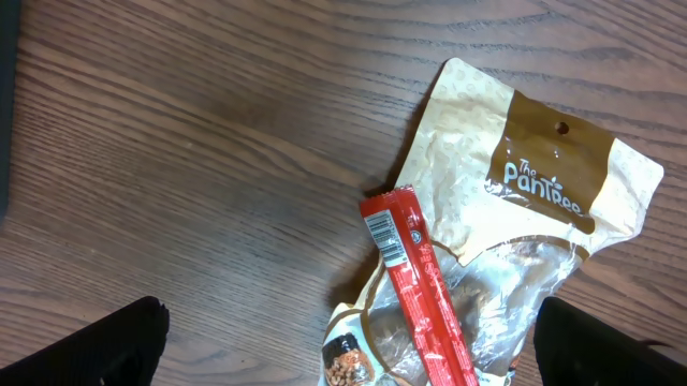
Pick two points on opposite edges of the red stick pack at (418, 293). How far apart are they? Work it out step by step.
Physical size ≈ 2.8 cm
Edge pixels: (399, 301), (445, 284)
Apparent size = √((445 - 399)² + (301 - 284)²) = 49 px
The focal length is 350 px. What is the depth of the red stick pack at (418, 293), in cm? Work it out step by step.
Distance = focal length · physical size / apparent size = 350 · 2.8 / 49 = 20.0 cm
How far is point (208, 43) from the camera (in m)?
0.193
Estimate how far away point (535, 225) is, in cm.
19.5
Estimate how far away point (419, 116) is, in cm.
20.4
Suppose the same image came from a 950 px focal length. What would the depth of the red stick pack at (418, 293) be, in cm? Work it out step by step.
Distance = focal length · physical size / apparent size = 950 · 2.8 / 49 = 54.3 cm
